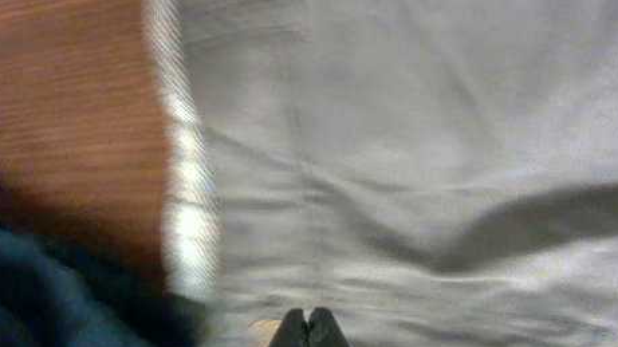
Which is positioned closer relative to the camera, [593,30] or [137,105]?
[593,30]

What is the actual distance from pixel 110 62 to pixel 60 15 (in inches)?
1.19

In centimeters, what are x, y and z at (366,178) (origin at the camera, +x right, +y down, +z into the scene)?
(2.1, 0.2, 16.2)

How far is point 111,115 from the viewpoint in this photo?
0.617 feet

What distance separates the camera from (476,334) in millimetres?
164

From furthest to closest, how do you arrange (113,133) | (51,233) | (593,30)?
1. (51,233)
2. (113,133)
3. (593,30)

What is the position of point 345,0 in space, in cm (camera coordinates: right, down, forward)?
(1.3, -6.0, 15.0)

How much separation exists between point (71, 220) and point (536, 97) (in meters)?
0.204

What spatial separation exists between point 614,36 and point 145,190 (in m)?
0.183

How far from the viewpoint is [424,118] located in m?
0.152

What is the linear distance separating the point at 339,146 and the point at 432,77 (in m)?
0.041

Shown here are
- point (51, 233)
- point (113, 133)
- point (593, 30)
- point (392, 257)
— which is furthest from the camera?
point (51, 233)

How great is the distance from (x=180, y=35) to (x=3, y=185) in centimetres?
12.6

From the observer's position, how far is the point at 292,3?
156 millimetres

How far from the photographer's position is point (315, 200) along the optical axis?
170 millimetres

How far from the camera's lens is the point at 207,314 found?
0.648 feet

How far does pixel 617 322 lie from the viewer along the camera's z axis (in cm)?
14.8

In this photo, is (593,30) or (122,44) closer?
(593,30)

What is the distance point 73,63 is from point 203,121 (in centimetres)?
6.6

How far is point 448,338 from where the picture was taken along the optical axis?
167 mm

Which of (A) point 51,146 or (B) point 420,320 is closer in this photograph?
(B) point 420,320

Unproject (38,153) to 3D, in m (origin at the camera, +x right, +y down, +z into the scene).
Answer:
(-0.127, -0.009, 0.204)

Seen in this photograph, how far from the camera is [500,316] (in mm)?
160
